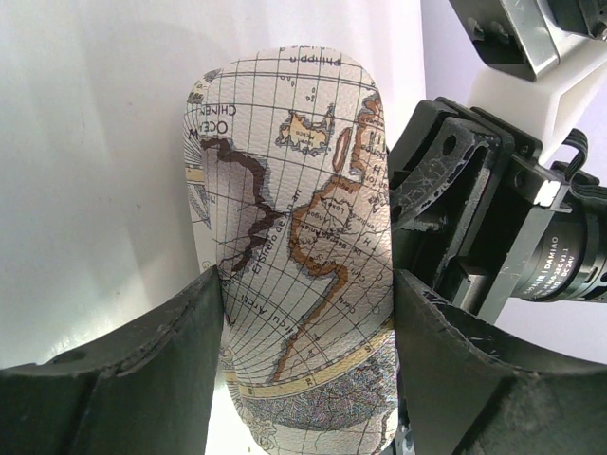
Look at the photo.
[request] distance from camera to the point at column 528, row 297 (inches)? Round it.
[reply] 7 in
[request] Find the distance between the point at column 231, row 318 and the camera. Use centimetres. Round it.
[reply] 14 cm
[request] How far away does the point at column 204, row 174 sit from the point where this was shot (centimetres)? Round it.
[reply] 13 cm
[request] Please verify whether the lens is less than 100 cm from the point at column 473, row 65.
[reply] yes
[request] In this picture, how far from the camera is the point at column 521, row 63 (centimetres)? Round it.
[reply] 14 cm
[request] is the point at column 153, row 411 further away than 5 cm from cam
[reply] yes
